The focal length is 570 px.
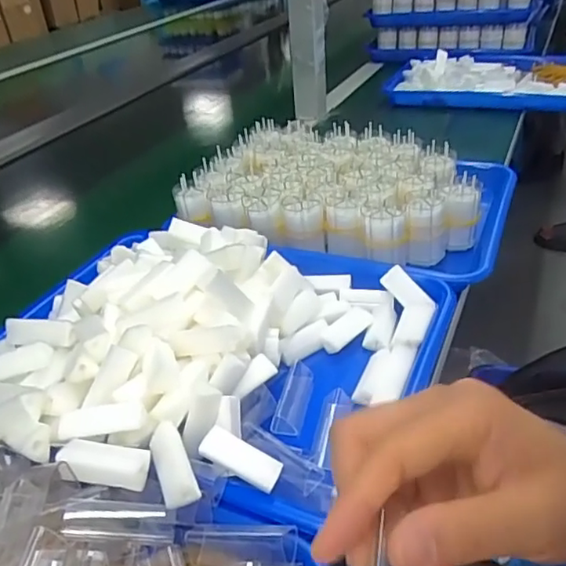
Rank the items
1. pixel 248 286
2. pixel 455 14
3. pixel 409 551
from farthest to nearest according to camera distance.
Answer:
pixel 455 14 → pixel 248 286 → pixel 409 551

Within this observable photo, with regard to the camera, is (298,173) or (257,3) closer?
(298,173)

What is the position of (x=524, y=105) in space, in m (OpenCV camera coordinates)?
(0.357, -0.263, 0.846)

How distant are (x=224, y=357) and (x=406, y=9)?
0.982 metres

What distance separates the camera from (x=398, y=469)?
8.05 inches

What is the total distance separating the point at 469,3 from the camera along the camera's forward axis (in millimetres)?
1066

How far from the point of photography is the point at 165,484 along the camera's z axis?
0.970 ft

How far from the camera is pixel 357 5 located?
7.154 ft

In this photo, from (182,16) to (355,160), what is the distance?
1.764 metres

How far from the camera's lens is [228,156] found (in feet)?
2.118

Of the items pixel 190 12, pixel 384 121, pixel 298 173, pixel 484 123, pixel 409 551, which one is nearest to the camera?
pixel 409 551

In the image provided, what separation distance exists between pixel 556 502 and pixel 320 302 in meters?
0.275

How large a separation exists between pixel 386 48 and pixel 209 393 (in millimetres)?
1018

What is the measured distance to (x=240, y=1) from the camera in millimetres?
2237

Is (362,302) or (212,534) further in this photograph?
(362,302)

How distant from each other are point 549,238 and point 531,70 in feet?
3.238

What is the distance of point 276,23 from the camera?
1678 mm

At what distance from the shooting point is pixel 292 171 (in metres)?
0.597

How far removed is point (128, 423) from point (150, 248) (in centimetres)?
23.0

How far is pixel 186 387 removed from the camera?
33.7 centimetres

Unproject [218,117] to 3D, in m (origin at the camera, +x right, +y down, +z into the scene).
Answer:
(-0.171, -0.437, 1.514)

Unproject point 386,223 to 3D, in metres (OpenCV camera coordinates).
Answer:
(0.090, -0.052, 0.495)

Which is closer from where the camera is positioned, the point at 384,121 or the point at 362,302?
the point at 362,302
